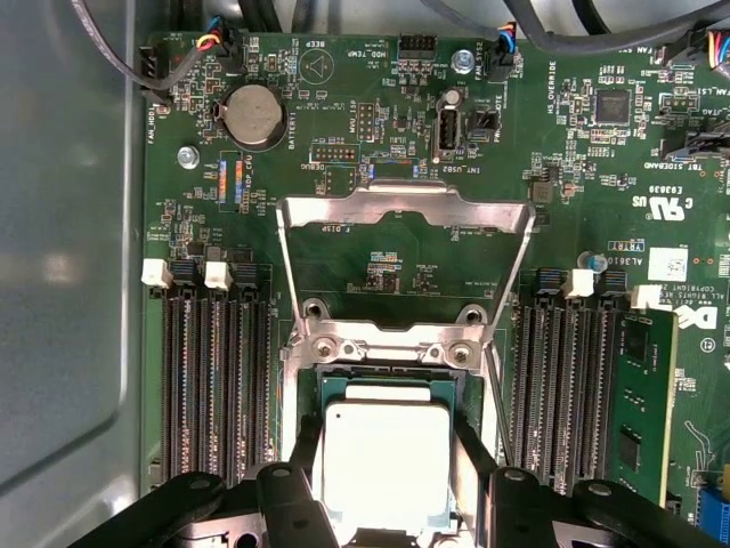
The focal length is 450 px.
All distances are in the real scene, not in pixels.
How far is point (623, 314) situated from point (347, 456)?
10.5 cm

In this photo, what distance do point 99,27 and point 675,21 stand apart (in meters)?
0.18

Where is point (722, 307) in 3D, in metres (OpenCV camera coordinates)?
(0.127, 0.009, 0.157)

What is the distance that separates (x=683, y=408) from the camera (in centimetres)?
16.0

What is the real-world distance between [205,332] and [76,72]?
0.09m

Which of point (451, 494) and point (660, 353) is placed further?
point (451, 494)

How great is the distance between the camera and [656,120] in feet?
0.51

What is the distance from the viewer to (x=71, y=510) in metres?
0.13

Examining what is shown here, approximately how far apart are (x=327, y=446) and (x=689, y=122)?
0.17m

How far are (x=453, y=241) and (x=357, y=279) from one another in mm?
36

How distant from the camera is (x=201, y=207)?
6.37 inches

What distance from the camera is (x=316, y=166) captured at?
0.16m

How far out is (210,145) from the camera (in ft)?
0.53

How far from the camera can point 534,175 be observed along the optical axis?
157mm

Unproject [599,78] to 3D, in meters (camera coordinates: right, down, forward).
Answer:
(0.082, -0.071, 0.155)

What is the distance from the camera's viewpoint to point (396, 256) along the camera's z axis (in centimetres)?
16.0

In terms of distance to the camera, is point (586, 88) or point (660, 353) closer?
point (660, 353)

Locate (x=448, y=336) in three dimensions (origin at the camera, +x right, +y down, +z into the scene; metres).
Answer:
(0.029, 0.018, 0.154)

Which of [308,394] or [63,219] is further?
[308,394]

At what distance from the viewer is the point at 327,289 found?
16.2 cm

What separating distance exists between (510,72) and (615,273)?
77 mm
